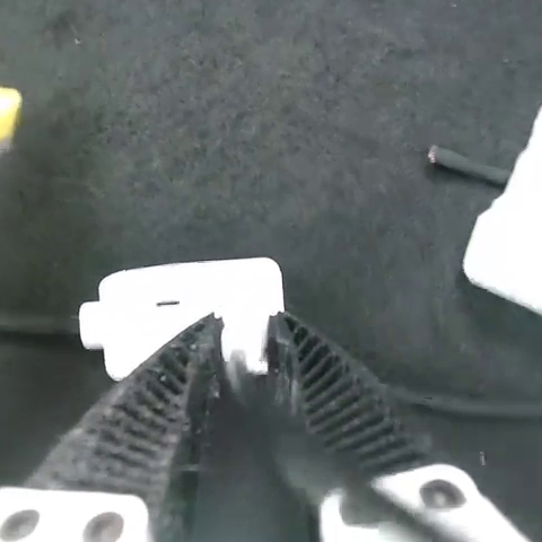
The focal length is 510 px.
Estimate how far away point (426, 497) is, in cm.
7.9
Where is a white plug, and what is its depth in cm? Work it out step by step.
Pixel: (146, 305)
Edges: (80, 326), (273, 314)
Size in the image = √((273 − 80)² + (326 − 314)²) = 193 px
Physical size ≈ 5.4 cm
Distance from the camera = focal length × physical size ÷ size in the image = 510 × 5.4 ÷ 193 = 14.3 cm
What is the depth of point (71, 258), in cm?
15.4
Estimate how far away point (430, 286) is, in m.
0.158
